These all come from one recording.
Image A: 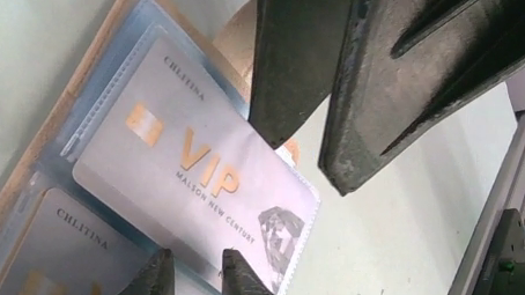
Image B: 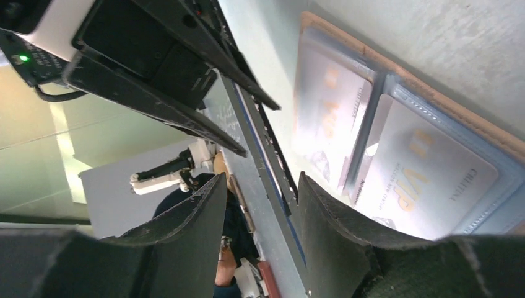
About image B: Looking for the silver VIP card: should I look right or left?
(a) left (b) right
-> b
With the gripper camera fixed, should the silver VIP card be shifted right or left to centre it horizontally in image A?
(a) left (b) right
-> b
